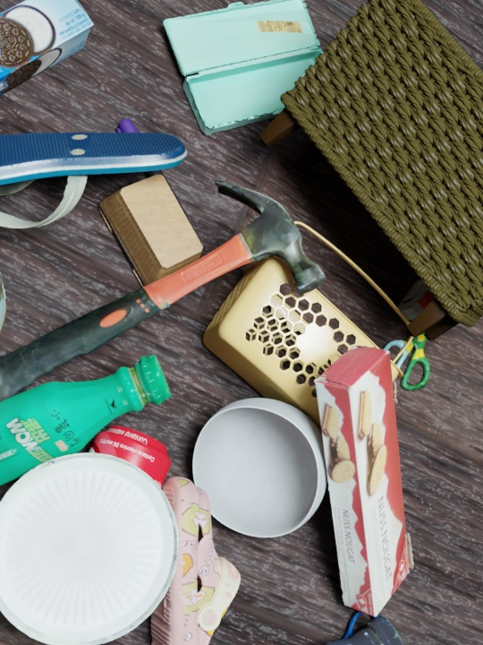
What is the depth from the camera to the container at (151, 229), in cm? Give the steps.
Edges: (125, 186), (172, 272)
True size parallel to the image plane ≈ 9.9 cm
Apparent size = √((172 − 125)² + (272 − 186)²) = 98 px
Focal length ≈ 820 px
Depth = focal length × true size ÷ apparent size = 820 × 9.9 ÷ 98 = 82.8 cm
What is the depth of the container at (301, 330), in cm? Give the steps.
Edges: (204, 330), (318, 421)
True size parallel to the image plane ≈ 15.1 cm
Apparent size = √((318 − 204)² + (421 − 330)²) = 146 px
Depth = focal length × true size ÷ apparent size = 820 × 15.1 ÷ 146 = 84.8 cm
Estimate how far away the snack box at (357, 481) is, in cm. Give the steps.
Edges: (350, 349), (381, 610)
True size parallel to the image plane ≈ 25.3 cm
Apparent size = √((381 − 350)² + (610 − 349)²) = 263 px
Depth = focal length × true size ÷ apparent size = 820 × 25.3 ÷ 263 = 78.9 cm
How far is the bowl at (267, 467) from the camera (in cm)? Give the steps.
Edges: (258, 397), (258, 538)
True size parallel to the image plane ≈ 13.7 cm
Apparent size = 538 − 397 = 141 px
Depth = focal length × true size ÷ apparent size = 820 × 13.7 ÷ 141 = 79.7 cm
